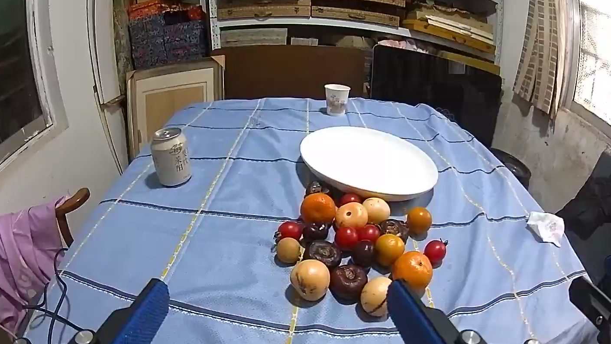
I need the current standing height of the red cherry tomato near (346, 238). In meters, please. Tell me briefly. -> It's 0.024 m tall.
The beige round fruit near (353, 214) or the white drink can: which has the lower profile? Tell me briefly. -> It's the beige round fruit.
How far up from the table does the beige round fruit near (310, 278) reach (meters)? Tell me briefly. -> It's 0.033 m tall.
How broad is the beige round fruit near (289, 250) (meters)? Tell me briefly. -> Probably around 0.031 m.
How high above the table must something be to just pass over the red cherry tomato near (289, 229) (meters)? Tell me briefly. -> Its top is 0.022 m up.
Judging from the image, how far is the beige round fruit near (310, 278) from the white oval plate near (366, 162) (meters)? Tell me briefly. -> Around 0.313 m, point to point.
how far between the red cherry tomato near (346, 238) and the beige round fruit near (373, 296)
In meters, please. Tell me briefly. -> They're about 0.090 m apart.
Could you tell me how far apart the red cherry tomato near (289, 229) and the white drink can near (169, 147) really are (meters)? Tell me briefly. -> Around 0.238 m.
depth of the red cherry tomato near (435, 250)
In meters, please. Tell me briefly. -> That's 0.286 m.
